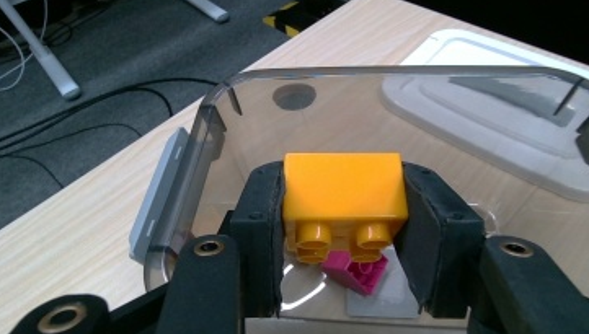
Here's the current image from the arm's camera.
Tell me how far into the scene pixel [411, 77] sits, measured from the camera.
It's roughly 21.9 centimetres from the lens.
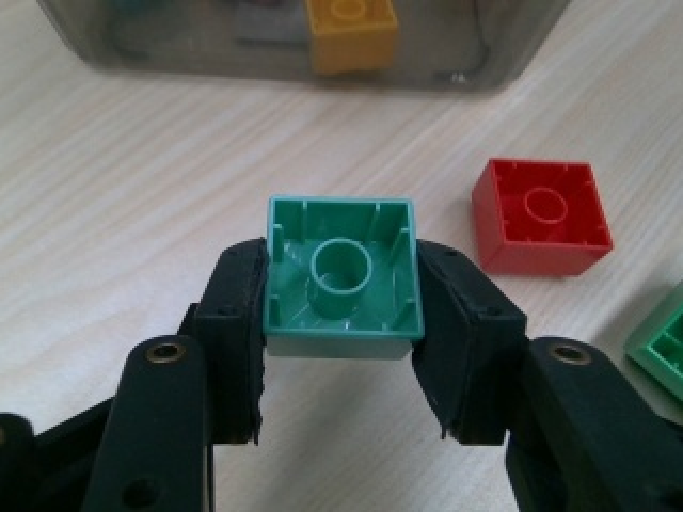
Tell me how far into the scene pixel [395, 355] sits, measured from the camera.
It's roughly 10.4 centimetres from the lens.
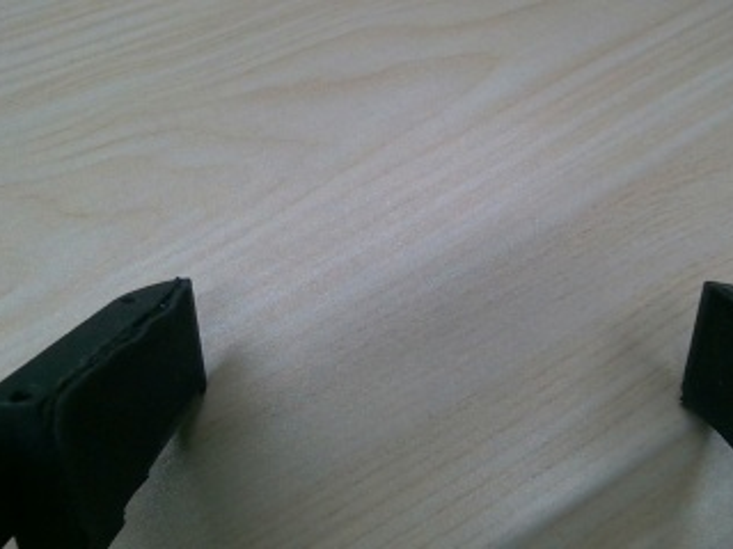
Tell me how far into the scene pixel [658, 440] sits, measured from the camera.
It's roughly 8.9 centimetres from the lens.
